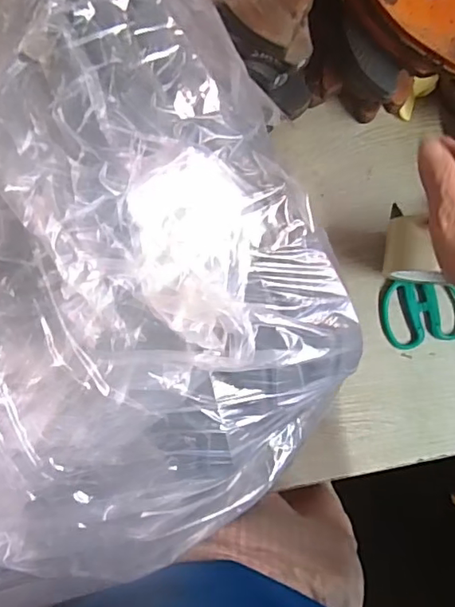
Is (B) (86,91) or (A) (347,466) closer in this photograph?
(B) (86,91)

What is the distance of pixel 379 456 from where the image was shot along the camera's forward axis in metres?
0.574

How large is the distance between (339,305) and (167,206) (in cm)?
10.1

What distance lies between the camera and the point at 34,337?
0.807 ft

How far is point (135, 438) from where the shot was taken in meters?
0.260

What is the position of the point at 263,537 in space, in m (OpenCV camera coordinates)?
(0.031, 0.199, 0.454)

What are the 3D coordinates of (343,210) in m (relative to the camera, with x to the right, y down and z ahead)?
(0.129, -0.102, 0.606)

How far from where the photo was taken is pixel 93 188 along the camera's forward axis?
0.802 feet

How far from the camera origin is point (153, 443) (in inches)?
10.42

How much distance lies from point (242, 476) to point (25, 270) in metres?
0.179

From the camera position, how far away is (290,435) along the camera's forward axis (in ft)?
1.151

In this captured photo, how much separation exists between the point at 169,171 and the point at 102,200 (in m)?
0.034

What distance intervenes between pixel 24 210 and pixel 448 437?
1.649 feet

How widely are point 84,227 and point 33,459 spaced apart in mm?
110

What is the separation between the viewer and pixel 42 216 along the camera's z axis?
9.63 inches

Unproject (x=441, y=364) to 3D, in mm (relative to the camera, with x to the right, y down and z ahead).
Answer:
(232, 68, 585)

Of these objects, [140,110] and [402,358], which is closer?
[140,110]

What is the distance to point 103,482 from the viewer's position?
0.873ft

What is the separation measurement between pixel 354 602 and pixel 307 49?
1.523 ft

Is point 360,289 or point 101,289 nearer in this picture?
point 101,289

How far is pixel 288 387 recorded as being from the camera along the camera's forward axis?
28.1 centimetres
